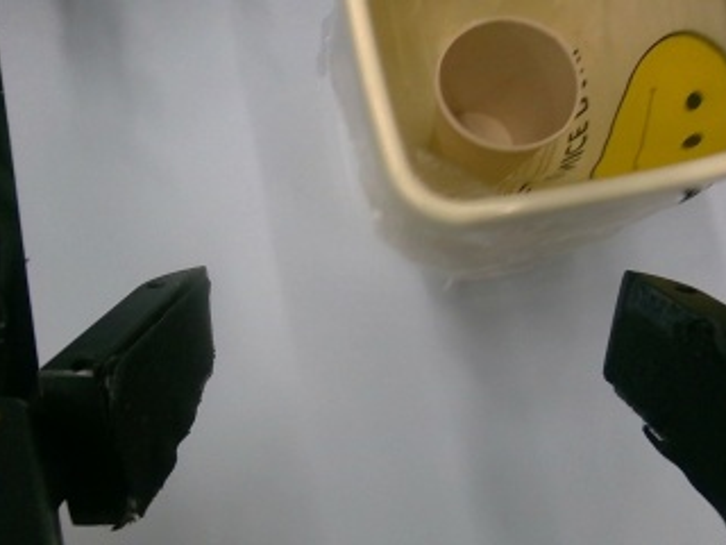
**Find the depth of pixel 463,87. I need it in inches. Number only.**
11.8

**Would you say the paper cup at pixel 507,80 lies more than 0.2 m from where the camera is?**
yes

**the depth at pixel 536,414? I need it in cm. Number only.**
31.4

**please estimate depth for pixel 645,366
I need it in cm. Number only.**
8.3

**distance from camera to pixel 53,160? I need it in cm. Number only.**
32.4

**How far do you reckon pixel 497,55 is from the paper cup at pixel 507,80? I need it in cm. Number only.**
2.2

